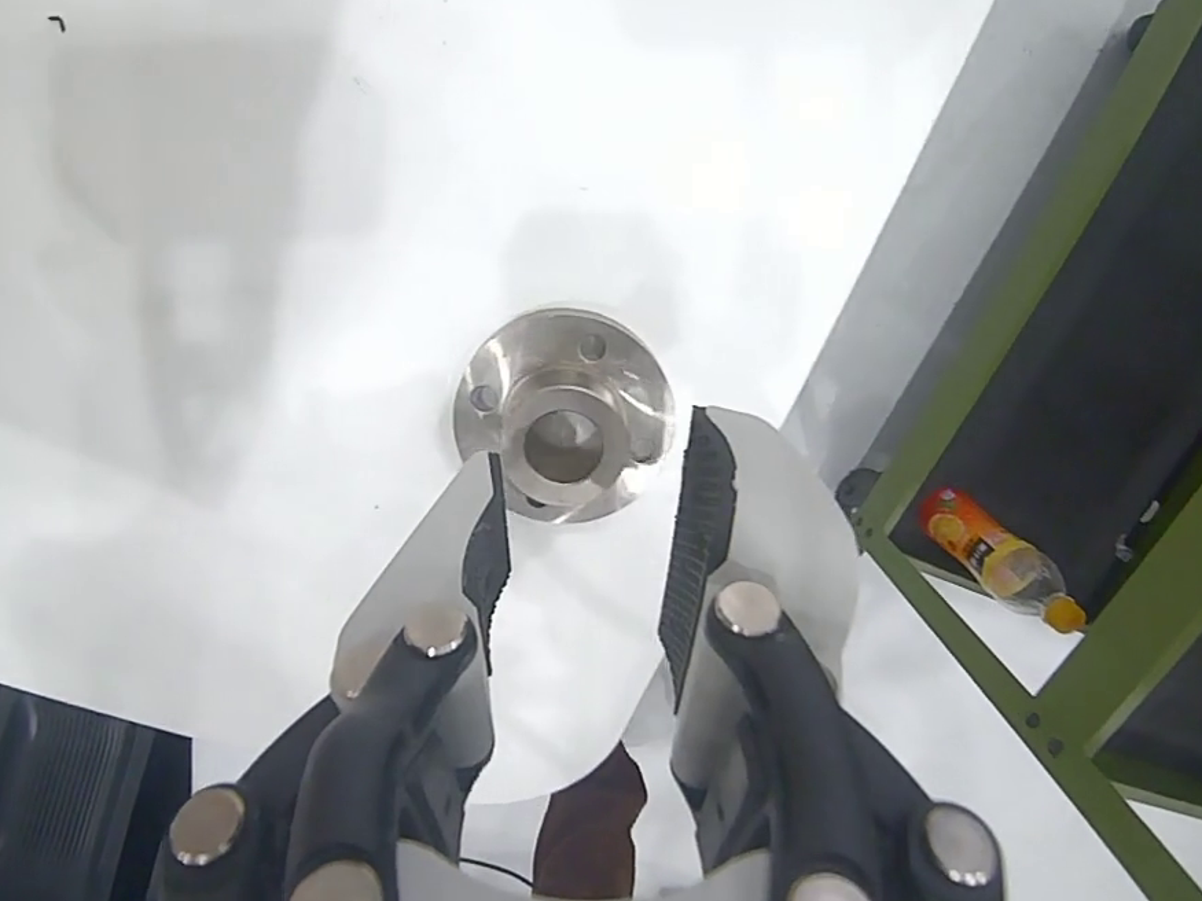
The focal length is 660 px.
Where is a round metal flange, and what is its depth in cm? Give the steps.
Location: (565, 389)
Opposite edges: (492, 336), (638, 491)
Size in the image = √((638 − 492)² + (491 − 336)²) = 213 px
Actual size ≈ 5.4 cm
Depth = focal length × actual size / size in the image = 660 × 5.4 / 213 = 16.7 cm
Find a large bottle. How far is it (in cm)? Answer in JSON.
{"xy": [1017, 576], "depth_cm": 63.5}
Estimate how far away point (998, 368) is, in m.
0.660
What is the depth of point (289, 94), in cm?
14.3
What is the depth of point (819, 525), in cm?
9.0
